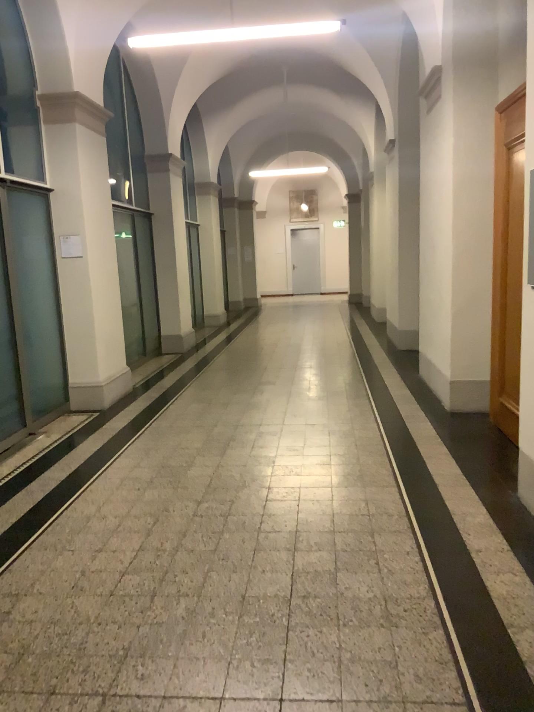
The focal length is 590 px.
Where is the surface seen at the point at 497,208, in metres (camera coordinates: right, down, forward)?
(1.74, -1.05, 4.45)

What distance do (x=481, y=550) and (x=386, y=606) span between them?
0.66 m

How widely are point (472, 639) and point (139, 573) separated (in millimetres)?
1489

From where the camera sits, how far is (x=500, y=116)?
4371 millimetres

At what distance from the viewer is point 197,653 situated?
2217mm

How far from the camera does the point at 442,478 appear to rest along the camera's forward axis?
3727mm

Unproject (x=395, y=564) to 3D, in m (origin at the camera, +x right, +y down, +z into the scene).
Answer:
(0.60, 1.01, 2.76)

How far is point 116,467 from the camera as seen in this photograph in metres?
4.21

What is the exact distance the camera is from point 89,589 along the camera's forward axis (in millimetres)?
2676

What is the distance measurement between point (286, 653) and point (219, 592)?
0.50m

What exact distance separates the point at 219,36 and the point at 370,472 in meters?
3.31

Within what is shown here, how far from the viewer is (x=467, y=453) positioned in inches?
163

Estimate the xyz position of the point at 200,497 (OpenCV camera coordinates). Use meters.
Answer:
(-0.40, 0.92, 3.64)

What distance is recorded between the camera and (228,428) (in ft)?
16.3

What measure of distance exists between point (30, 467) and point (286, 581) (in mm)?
2405

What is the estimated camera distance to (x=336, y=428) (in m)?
4.85

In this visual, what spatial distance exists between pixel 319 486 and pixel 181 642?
1604mm

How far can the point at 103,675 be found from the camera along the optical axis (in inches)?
83.8
